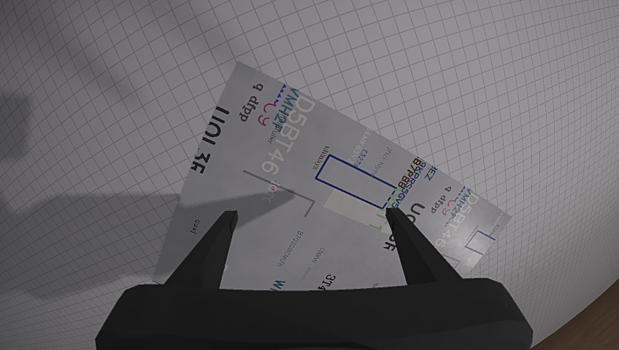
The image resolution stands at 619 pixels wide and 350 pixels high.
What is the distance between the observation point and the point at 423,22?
0.189 metres

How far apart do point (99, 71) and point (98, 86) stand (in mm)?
11

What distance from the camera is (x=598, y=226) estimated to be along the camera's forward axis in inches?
12.58

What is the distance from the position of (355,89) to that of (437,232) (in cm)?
15.5

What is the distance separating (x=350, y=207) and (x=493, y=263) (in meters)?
0.202

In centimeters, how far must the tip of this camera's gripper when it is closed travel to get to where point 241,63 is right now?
10.6

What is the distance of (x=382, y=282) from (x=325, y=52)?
215mm

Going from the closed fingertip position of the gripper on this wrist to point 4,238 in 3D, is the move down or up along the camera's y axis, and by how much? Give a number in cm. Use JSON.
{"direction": "down", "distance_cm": 4.8}

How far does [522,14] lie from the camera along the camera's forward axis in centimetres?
19.0

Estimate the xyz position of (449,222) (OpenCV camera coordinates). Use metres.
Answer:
(0.129, 0.044, 0.263)

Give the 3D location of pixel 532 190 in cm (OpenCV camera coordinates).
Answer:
(23.3, 1.6, 26.5)

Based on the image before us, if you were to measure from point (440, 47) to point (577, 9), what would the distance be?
0.590ft

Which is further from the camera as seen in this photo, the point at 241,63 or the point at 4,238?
the point at 4,238

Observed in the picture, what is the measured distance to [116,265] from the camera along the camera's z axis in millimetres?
240

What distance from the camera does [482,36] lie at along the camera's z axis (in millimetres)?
196

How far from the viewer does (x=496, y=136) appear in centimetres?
23.3

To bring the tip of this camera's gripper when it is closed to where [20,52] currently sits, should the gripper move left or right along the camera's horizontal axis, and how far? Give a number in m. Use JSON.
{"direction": "left", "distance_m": 0.228}

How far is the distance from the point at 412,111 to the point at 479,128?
6.7 cm

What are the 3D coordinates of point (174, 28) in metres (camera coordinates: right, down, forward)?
(-0.087, -0.095, 0.172)

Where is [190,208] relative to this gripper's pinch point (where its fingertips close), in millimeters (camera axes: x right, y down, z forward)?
(-93, 5, 57)

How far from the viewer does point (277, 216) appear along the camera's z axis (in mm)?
237

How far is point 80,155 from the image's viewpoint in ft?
0.642

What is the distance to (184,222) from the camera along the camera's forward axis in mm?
230
